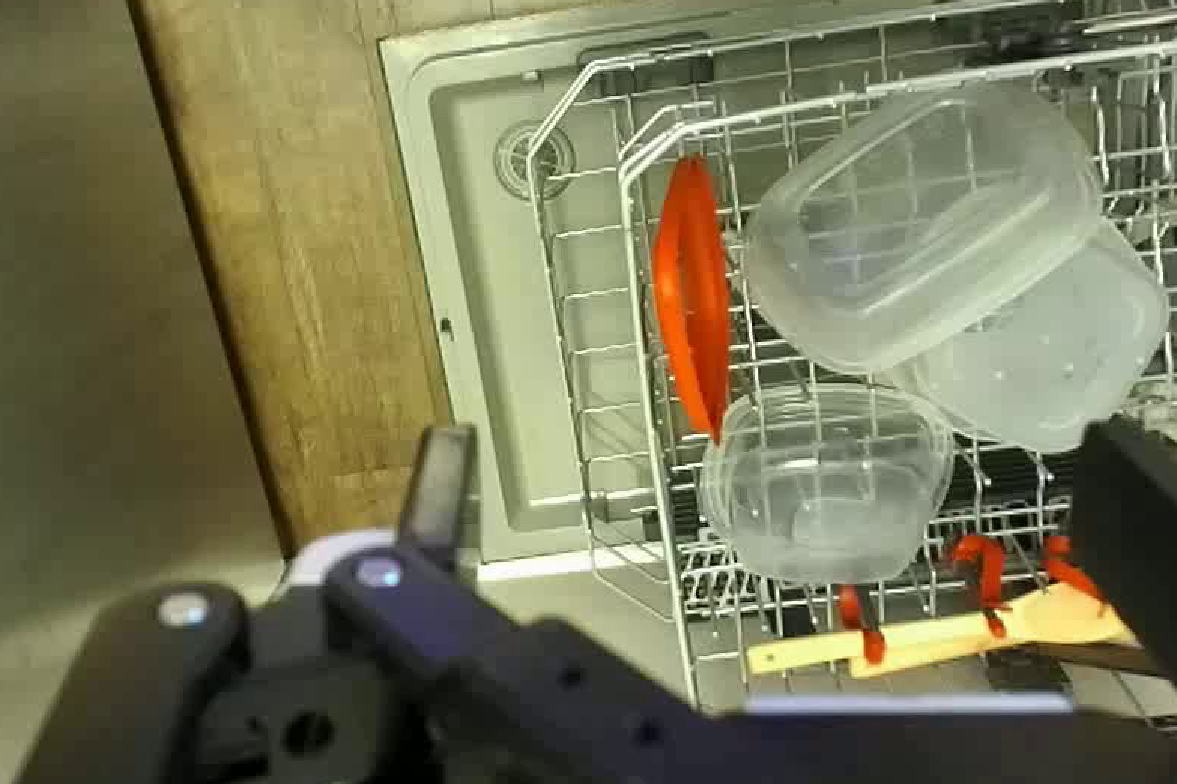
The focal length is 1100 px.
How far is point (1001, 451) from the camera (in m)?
0.86
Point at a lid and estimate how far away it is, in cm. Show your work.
Pixel: (938, 208)
Edges: (770, 322), (1067, 120)
Size in the image = √((1067 - 770)² + (322 - 120)²) = 359 px
True size ≈ 21.6 cm
Distance from the camera = focal length · true size / size in the image = 1100 · 21.6 / 359 = 66.2 cm
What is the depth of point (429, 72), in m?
1.09
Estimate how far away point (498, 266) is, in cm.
115.6
